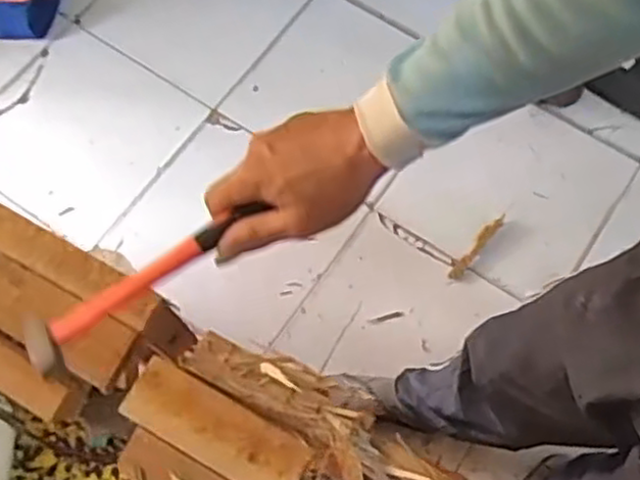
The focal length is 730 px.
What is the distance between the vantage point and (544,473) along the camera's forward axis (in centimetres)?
114.6

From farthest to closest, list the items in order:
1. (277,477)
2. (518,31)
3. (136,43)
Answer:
(136,43)
(277,477)
(518,31)

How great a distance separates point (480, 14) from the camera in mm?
441

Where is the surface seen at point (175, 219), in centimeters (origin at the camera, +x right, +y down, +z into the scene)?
(-27.8, -4.0, 140.2)

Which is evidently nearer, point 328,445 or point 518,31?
point 518,31

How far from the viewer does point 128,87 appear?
59.59 inches

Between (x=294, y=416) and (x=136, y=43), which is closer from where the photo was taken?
(x=294, y=416)

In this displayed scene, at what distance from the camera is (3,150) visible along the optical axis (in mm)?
1412

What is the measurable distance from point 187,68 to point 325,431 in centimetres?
114.3

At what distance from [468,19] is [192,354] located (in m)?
0.331

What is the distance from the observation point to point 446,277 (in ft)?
4.470

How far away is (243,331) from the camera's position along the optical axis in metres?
1.293

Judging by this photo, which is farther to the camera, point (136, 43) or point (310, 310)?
point (136, 43)

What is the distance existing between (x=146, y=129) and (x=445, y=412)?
831mm

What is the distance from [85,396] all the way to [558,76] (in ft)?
1.394

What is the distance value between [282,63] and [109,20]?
37.3 cm

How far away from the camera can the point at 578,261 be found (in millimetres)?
1394

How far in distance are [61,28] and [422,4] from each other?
74.8 centimetres

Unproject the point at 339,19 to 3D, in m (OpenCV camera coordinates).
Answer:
(0.041, -0.465, 1.553)

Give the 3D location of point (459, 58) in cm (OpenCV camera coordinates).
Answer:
(8.4, -10.9, 44.0)

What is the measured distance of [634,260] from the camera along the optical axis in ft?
1.953

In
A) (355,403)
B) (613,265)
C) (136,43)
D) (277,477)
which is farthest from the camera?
(136,43)

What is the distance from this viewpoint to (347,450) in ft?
1.832
